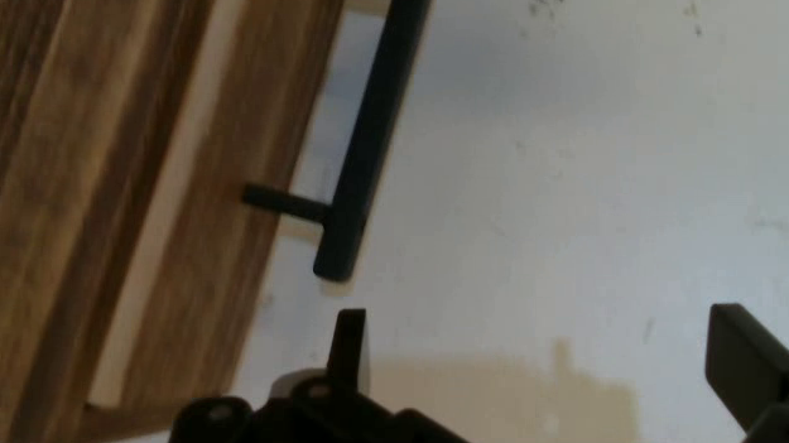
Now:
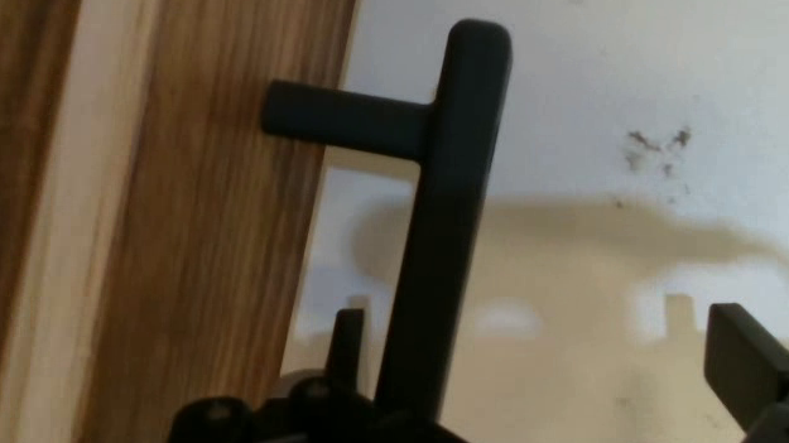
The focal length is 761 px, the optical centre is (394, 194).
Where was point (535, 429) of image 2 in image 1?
[463, 164]
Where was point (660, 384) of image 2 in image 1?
[539, 136]
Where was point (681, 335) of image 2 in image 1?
[553, 108]
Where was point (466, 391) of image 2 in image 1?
[423, 143]
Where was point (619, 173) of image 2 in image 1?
[524, 16]
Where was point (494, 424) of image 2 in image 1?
[438, 162]
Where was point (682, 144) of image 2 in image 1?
[561, 1]
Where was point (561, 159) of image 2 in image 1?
[490, 8]
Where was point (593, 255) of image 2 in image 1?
[506, 63]
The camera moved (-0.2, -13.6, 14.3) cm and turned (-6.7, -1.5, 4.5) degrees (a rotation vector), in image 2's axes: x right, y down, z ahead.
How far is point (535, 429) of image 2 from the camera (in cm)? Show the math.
In image 1: (463, 164)
Lens distortion: small
With the camera's turn undone = (463, 164) rotated by (6.7, 1.5, -4.5) degrees = (478, 68)
Parallax in y = 68 - 429 = -361 px
Pixels from centre = 68 - 194 = -126 px
Depth = (focal length · move down - pixels from centre · move ahead) / parallax = (761 · (-13.6) - (-126) · 14.3) / (-361) = (-10349.6 - (-1801.8)) / (-361) = -8547.8 / (-361) = 23.7 cm
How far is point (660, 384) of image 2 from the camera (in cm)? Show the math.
In image 1: (539, 136)
Lens distortion: small
With the camera's turn undone = (539, 136) rotated by (6.7, 1.5, -4.5) degrees = (554, 32)
Parallax in y = 32 - 384 = -352 px
Pixels from centre = 32 - 194 = -162 px
Depth = (focal length · move down - pixels from centre · move ahead) / parallax = (761 · (-13.6) - (-162) · 14.3) / (-352) = (-10349.6 - (-2316.6)) / (-352) = -8033 / (-352) = 22.8 cm
